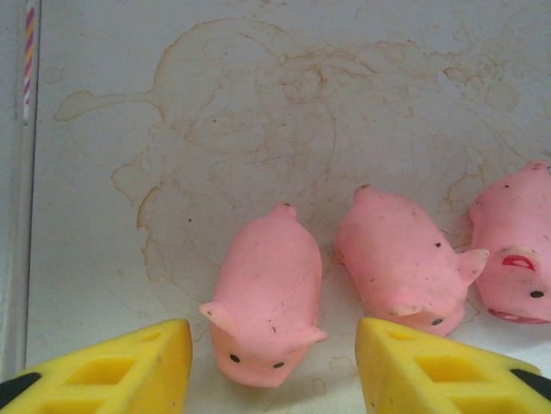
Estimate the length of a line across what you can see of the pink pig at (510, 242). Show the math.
Physical size ≈ 4.5 cm
Endpoints: (510, 176), (510, 320)
Size in the image = 320 - 176 = 144 px
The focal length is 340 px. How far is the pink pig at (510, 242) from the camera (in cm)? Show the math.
Distance from the camera = focal length * physical size / size in the image = 340 * 4.5 / 144 = 10.6 cm
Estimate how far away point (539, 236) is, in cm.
9.5
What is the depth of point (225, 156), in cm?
12.7
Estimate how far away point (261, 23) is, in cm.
14.9
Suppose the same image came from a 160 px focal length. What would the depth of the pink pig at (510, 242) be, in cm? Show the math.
Distance from the camera = focal length * physical size / size in the image = 160 * 4.5 / 144 = 5.0 cm
